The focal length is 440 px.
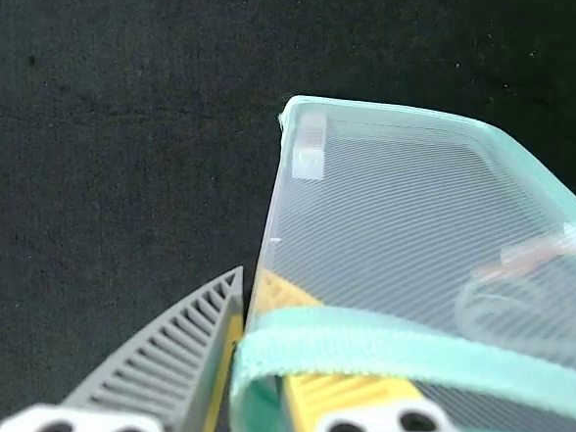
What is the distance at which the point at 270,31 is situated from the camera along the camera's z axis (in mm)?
305

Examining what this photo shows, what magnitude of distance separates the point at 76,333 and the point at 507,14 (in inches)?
14.08

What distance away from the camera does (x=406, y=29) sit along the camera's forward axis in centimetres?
29.2

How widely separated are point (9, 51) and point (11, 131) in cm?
6.3

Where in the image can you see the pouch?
[409,234]

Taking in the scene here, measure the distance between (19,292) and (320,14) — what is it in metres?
0.289

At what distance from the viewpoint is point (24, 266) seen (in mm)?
318

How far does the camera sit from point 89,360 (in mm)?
306

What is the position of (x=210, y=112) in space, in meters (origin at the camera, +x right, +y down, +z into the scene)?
(-0.054, -0.073, 0.307)

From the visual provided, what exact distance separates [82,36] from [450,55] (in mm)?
261

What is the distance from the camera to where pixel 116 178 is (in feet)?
1.028

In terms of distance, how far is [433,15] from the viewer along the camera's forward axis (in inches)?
11.42

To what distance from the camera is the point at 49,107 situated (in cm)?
32.4

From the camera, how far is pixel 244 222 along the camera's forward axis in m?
0.299

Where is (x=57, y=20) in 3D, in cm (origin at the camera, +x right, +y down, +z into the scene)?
(-17.3, -14.7, 32.8)
